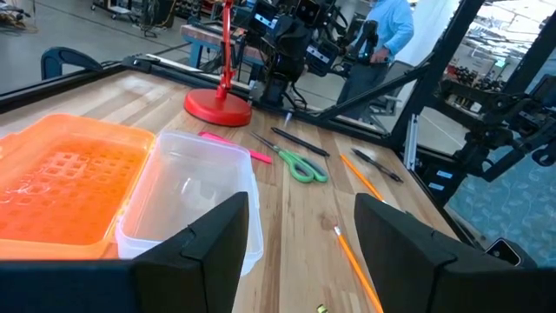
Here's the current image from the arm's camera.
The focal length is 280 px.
left or right to line up w/ the pink marker?
(A) left
(B) right

(A) left

how far do I still have to push forward to be even with the pink marker
(A) 0.391 m
(B) 0.840 m

(A) 0.391 m

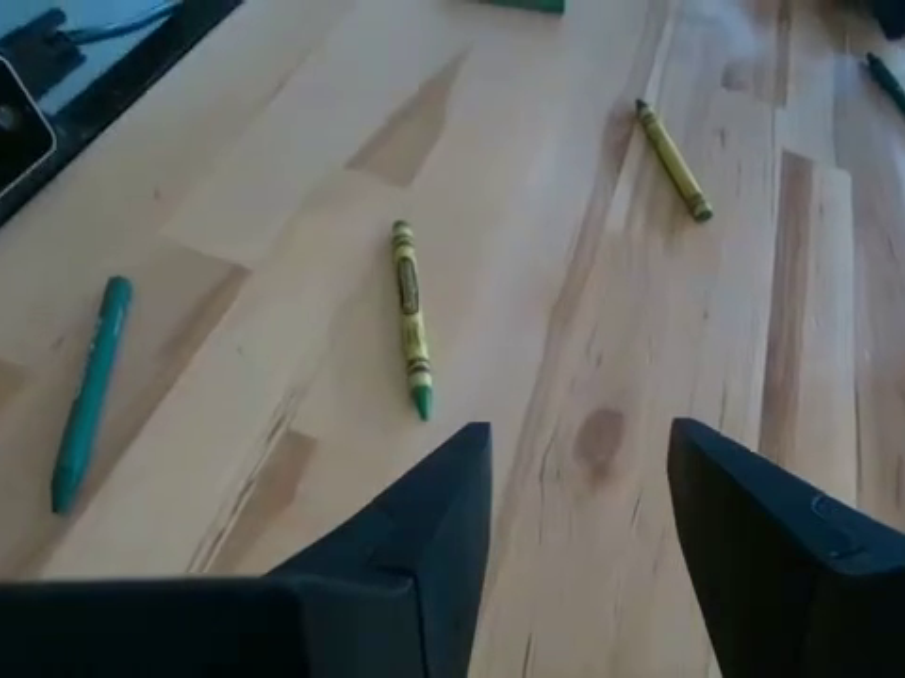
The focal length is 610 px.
left or right to line up w/ the olive crayon at (402, 234)?
(A) left
(B) right

(A) left

how far do I still have to push forward to be even with the teal pen at (80, 434)
(A) 0.142 m
(B) 0.077 m
(C) 0.482 m
(D) 0.262 m

(B) 0.077 m

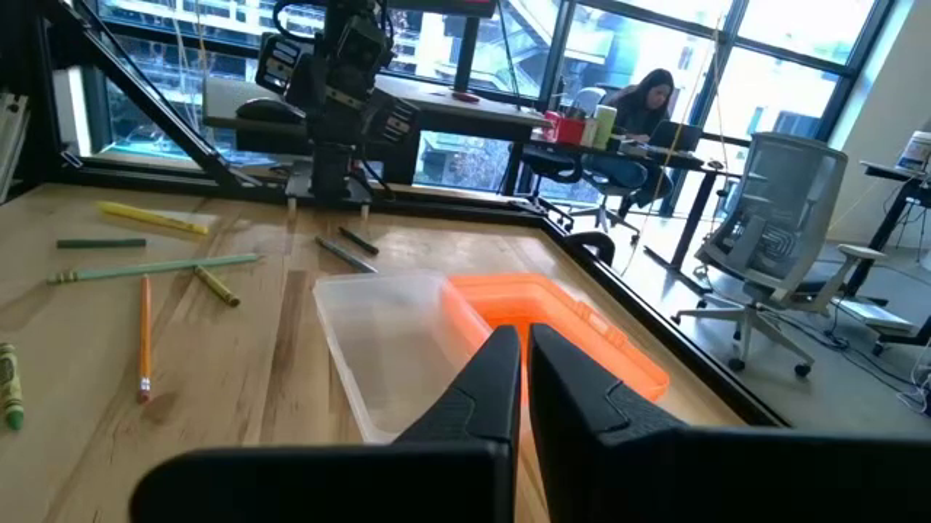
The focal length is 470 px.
left or right to line up w/ the yellow crayon at (208, 278)?
(A) left
(B) right

(A) left

how far do I still have to push forward to be even with the yellow crayon at (208, 278)
(A) 0.659 m
(B) 0.324 m

(B) 0.324 m

